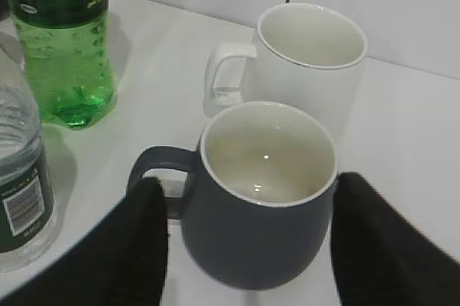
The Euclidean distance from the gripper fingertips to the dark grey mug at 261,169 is 20 centimeters.
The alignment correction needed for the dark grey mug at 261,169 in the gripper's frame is 1 centimeter right and 9 centimeters down.
